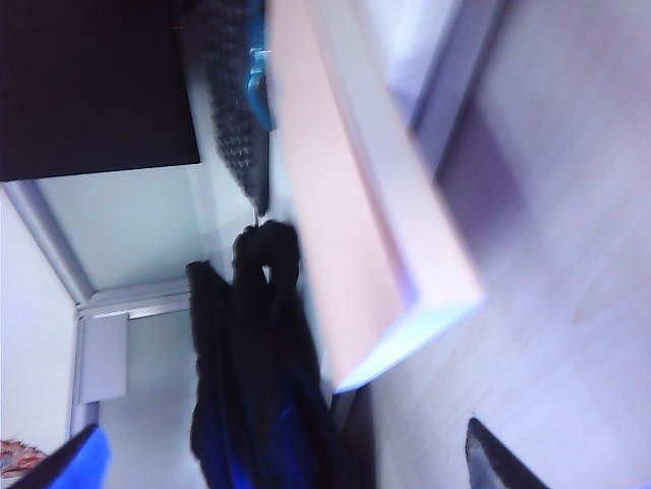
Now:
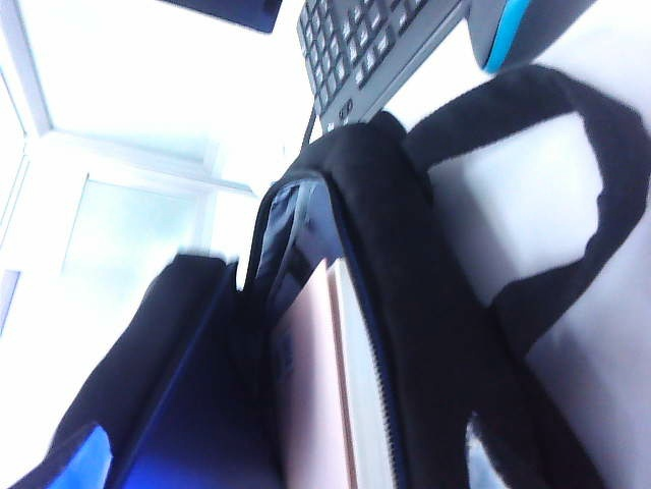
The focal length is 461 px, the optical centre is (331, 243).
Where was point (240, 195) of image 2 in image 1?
hidden
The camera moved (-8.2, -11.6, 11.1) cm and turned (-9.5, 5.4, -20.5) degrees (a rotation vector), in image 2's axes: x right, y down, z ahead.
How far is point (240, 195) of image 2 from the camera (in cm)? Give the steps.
Match in image 1: hidden, so can't triangulate
Estimated depth ≈ 78.4 cm
